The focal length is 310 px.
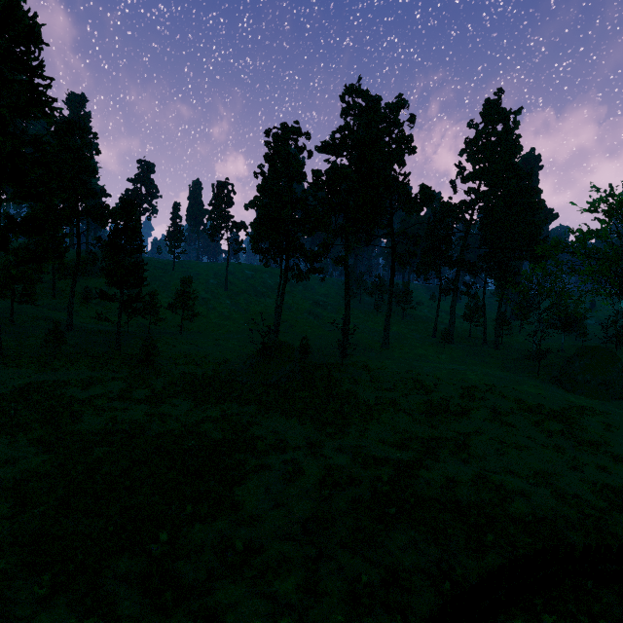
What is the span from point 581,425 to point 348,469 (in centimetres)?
2240

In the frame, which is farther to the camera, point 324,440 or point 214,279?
point 214,279

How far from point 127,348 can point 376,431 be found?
96.8ft

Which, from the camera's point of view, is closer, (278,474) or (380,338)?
(278,474)

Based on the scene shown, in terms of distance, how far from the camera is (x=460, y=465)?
56.2ft

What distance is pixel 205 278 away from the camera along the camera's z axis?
7631 centimetres

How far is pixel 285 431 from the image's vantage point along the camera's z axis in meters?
20.0

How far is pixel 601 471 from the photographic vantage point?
60.2 feet

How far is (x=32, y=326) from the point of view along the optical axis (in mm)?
36438

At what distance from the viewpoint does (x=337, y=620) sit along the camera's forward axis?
723 centimetres

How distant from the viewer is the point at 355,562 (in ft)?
29.4

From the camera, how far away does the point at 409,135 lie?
4462 cm

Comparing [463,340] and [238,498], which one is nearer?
[238,498]

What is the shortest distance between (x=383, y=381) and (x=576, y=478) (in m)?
17.2

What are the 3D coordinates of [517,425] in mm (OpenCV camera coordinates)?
(15739, 8744, 23812)

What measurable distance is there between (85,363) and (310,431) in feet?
76.6

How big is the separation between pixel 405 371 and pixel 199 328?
113 ft

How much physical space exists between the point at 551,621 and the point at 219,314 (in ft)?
191

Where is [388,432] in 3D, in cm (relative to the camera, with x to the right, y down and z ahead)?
(528, 827, 2125)

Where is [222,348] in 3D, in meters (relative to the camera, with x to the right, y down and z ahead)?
(-12.15, 5.11, 42.50)

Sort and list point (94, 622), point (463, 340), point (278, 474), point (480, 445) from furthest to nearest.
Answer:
point (463, 340)
point (480, 445)
point (278, 474)
point (94, 622)

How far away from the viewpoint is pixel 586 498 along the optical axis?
14742 millimetres

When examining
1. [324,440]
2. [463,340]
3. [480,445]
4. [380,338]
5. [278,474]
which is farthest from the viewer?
[463,340]
